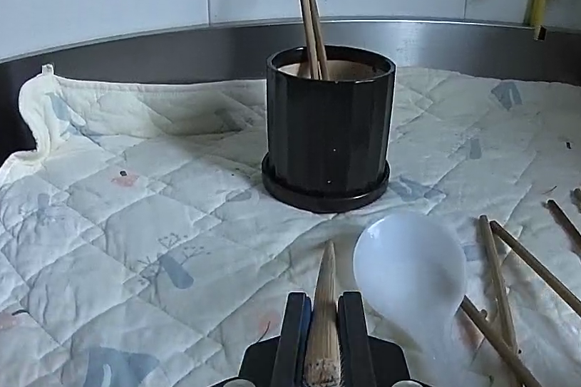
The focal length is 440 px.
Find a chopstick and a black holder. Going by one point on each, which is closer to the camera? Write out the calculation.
Chopstick: at (324, 316), depth ≈ 11.9 cm
Black holder: at (328, 130), depth ≈ 32.6 cm
Compare the depths: 11.9 < 32.6
Closer to the camera: chopstick
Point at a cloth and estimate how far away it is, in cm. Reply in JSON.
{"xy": [113, 237], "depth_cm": 31.4}
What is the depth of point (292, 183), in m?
0.360
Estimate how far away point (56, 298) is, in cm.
25.4
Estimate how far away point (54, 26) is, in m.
0.396
